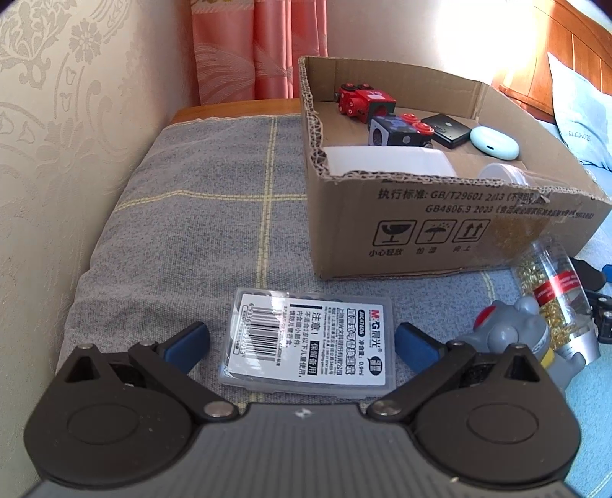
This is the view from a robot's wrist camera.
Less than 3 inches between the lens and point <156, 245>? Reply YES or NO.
NO

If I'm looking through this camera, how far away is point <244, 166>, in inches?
~9.2 inches

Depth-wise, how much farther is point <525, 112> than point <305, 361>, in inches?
~3.0 inches

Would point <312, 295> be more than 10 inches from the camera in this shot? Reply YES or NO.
NO

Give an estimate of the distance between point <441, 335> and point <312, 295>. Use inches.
~3.1 inches

